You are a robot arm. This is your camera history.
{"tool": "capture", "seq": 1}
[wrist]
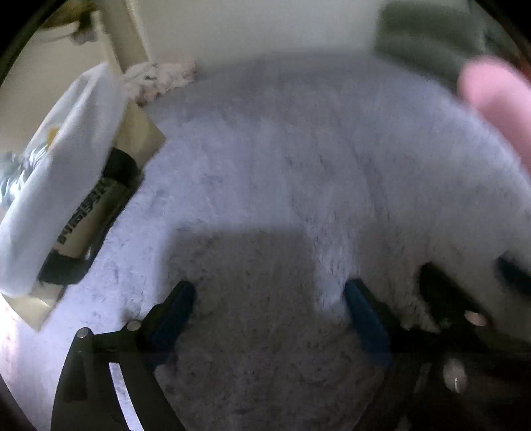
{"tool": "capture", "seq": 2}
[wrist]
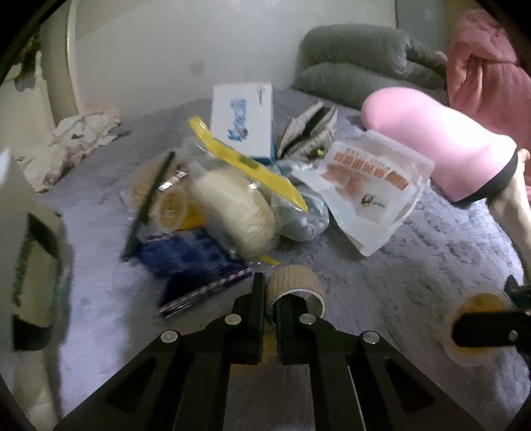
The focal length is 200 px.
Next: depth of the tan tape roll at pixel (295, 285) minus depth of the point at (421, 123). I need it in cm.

-18.9 centimetres

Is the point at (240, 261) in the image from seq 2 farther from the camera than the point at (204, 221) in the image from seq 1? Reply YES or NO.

YES

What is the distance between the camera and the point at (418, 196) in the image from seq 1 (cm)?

11.3 centimetres

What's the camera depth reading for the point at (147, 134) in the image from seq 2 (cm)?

46.8 centimetres

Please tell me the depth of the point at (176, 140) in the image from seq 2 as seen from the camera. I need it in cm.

38.6 centimetres

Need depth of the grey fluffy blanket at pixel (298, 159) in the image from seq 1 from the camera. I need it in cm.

15.0 centimetres

